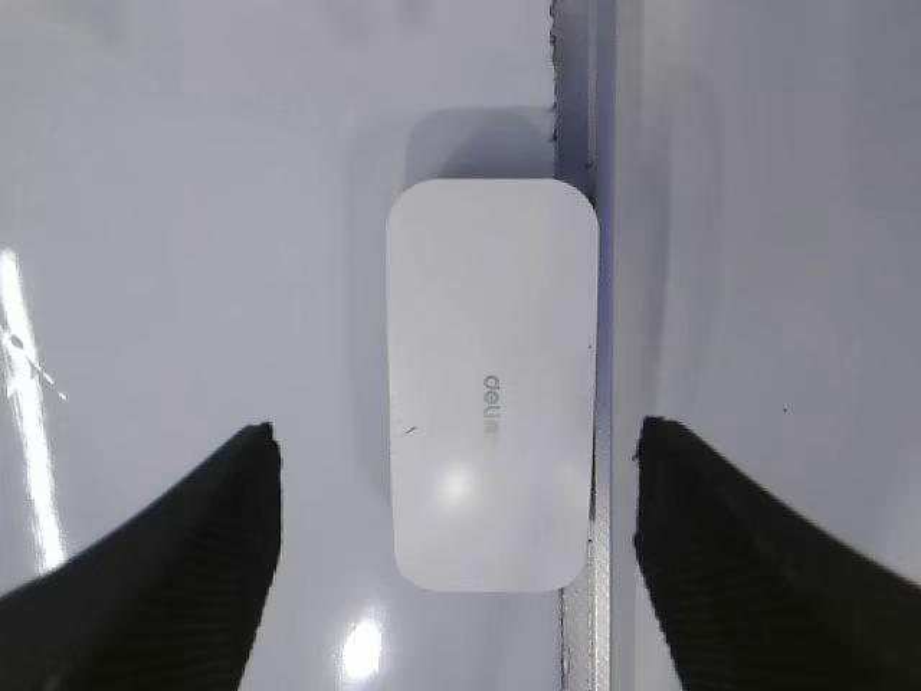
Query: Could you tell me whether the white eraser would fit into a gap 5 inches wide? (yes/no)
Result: Yes.
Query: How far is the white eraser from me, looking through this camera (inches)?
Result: 8.1
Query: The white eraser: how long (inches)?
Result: 5.2
